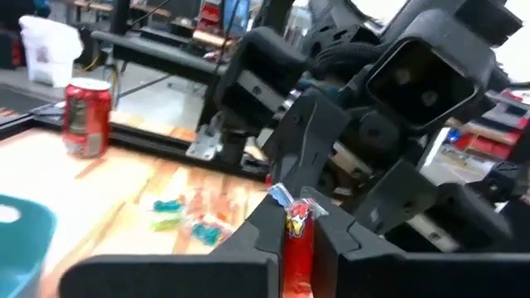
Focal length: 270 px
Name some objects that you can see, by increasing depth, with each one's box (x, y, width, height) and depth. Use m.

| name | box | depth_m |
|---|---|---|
| teal plastic bin | [0, 195, 55, 103] | 0.238 |
| clear candy wrapper | [141, 196, 45, 36] | 0.374 |
| red soda can | [63, 78, 49, 80] | 0.425 |
| white trash bin | [19, 16, 64, 72] | 2.877 |

